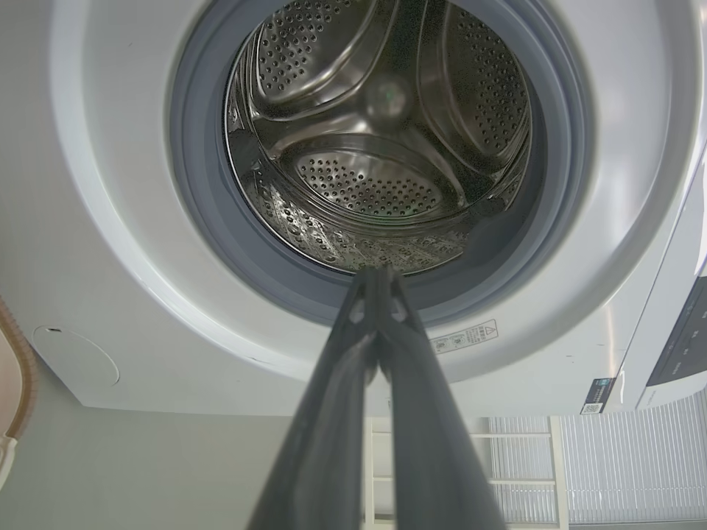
Of the drum at [379, 140] and the surface at [563, 137], the one nearer the lens is the surface at [563, 137].
The range from the camera to the surface at [213, 295] is 41 centimetres.
The range from the camera to the surface at [297, 291] is 40 centimetres.
The surface at [177, 439] is farther from the camera than the surface at [145, 237] by 38 centimetres.
The camera sees the surface at [313, 294] at a depth of 41 centimetres.
The distance between the lens and the surface at [97, 182] is 34 centimetres.
